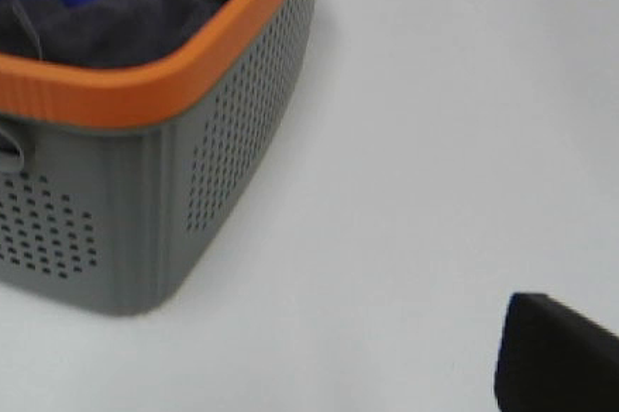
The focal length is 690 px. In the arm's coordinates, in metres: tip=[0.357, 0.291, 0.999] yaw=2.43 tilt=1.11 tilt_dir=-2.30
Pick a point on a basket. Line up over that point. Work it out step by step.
Basket: at (81, 185)
Going straight down, the gripper lands: below the image
Error right in the image ≈ -0.060 m
Error up in the image ≈ 0.163 m
Image right, in the arm's axes = (cos(yaw), sin(yaw)) = (cos(2.43), sin(2.43)) = (-0.757, 0.653)
Image up, in the arm's axes = (-sin(yaw), cos(yaw)) = (-0.653, -0.757)
Move = error right * image right + error up * image up = -0.060 * (-0.757, 0.653) + 0.163 * (-0.653, -0.757) = (-0.061, -0.163) m
Goal = tip + move = (0.357, 0.291) + (-0.061, -0.163) = (0.296, 0.128) m
Length of the move = sqrt((-0.061)^2 + (-0.163)^2) = 0.174 m
Lined up already (within 0.02 m)? 0.174 >= 0.02, so no
